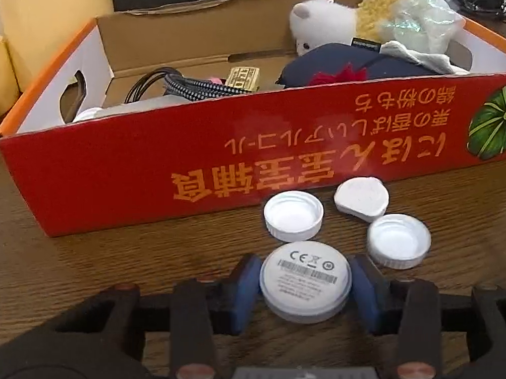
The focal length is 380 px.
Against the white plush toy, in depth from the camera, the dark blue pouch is closer.
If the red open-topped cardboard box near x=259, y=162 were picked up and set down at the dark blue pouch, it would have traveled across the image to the right.
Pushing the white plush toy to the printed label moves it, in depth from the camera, closer
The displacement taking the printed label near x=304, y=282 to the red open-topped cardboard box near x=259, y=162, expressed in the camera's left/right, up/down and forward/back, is 23 mm left, 49 mm up and 39 mm forward.
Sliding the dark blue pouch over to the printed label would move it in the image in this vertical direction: down.
